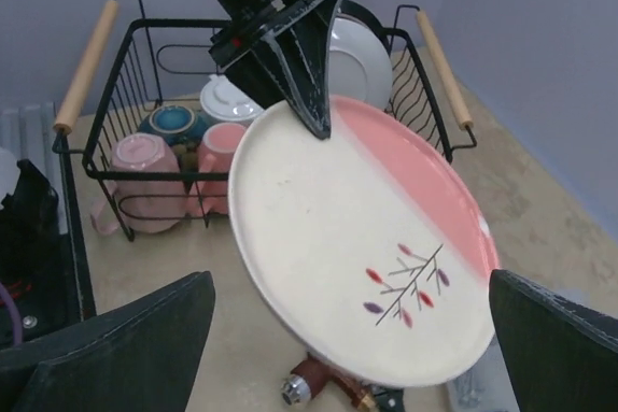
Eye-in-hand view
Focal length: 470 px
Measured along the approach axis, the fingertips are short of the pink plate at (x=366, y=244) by 10.5 centimeters.
